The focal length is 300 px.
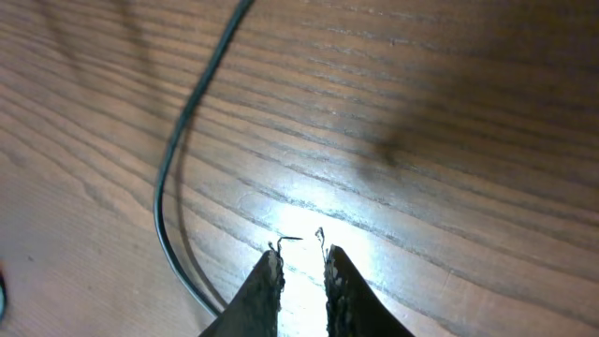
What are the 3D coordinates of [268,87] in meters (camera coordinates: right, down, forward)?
(-0.013, -0.035, 0.136)

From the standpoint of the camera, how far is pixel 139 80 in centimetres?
16.2

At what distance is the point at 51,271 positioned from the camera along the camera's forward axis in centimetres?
24.0

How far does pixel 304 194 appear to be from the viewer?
141 mm

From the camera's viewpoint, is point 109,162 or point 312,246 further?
point 109,162

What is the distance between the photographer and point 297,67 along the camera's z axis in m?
0.129

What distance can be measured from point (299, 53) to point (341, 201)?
0.216 feet

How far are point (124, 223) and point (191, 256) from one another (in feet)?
0.176

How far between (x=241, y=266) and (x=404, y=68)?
0.126 meters

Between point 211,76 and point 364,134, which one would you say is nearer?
point 364,134

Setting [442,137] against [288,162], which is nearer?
[442,137]

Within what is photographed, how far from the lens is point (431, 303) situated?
0.130 m

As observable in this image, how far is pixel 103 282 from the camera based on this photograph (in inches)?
8.54

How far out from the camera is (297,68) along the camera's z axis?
129 millimetres

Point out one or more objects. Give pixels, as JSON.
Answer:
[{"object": "black cable", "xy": [169, 157]}]

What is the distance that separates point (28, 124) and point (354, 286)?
0.811ft

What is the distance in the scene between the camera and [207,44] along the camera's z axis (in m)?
0.142

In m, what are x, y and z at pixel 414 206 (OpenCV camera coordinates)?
(0.048, 0.016, 0.124)
